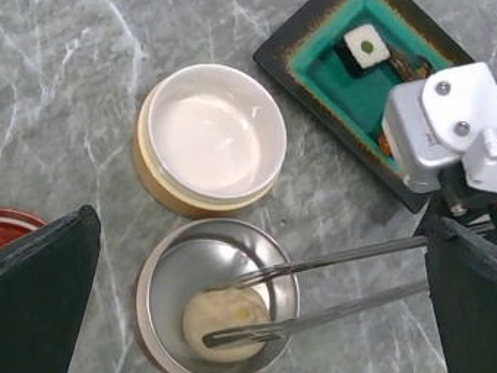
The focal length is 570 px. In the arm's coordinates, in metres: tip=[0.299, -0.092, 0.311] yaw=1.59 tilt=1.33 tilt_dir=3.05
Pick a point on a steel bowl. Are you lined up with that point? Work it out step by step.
Steel bowl: pixel (151, 309)
Spot straight below the gripper: (110, 343)
Offset right in the picture ≈ 0.022 m
Offset up in the picture ≈ 0.022 m
Picture right, in the arm's axes = (cos(yaw), sin(yaw)) = (cos(1.59), sin(1.59)) = (-0.019, 1.000)
Picture up, in the arm's axes = (-sin(yaw), cos(yaw)) = (-1.000, -0.019)
Move = offset right × picture right + offset up × picture up = 0.022 × (-0.019, 1.000) + 0.022 × (-1.000, -0.019) = (-0.022, 0.022) m
Goal = tip + move = (0.299, -0.092) + (-0.022, 0.022) = (0.277, -0.070) m
Length of the move = √((-0.022)² + 0.022²) = 0.031 m
Lined up (within 0.02 m)? 0.031 ≥ 0.02, so no
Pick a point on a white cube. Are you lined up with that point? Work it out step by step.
White cube: pixel (366, 47)
Spot straight below the gripper: (110, 343)
Offset right in the picture ≈ 0.198 m
Offset up in the picture ≈ 0.279 m
Picture right, in the arm's axes = (cos(yaw), sin(yaw)) = (cos(1.59), sin(1.59)) = (-0.019, 1.000)
Picture up, in the arm's axes = (-sin(yaw), cos(yaw)) = (-1.000, -0.019)
Move = offset right × picture right + offset up × picture up = 0.198 × (-0.019, 1.000) + 0.279 × (-1.000, -0.019) = (-0.283, 0.193) m
Goal = tip + move = (0.299, -0.092) + (-0.283, 0.193) = (0.016, 0.101) m
Length of the move = √((-0.283)² + 0.193²) = 0.343 m
Lined up (within 0.02 m)? 0.343 ≥ 0.02, so no
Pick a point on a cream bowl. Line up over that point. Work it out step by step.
Cream bowl: pixel (146, 157)
Spot straight below the gripper: (110, 343)
Offset right in the picture ≈ 0.003 m
Offset up in the picture ≈ 0.124 m
Picture right, in the arm's axes = (cos(yaw), sin(yaw)) = (cos(1.59), sin(1.59)) = (-0.019, 1.000)
Picture up, in the arm's axes = (-sin(yaw), cos(yaw)) = (-1.000, -0.019)
Move = offset right × picture right + offset up × picture up = 0.003 × (-0.019, 1.000) + 0.124 × (-1.000, -0.019) = (-0.124, 0.001) m
Goal = tip + move = (0.299, -0.092) + (-0.124, 0.001) = (0.175, -0.091) m
Length of the move = √((-0.124)² + 0.001²) = 0.124 m
Already lined up (within 0.02 m)? 0.124 ≥ 0.02, so no
